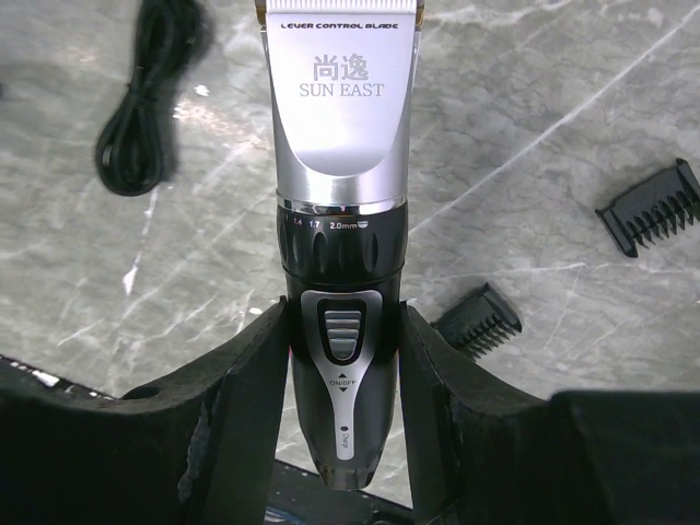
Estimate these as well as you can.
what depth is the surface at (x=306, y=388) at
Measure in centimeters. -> 14 cm.
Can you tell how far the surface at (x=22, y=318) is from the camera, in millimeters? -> 312 mm.
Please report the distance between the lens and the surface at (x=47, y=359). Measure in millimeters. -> 329 mm.
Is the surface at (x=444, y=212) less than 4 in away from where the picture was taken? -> No.
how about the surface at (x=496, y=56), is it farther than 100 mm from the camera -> Yes.
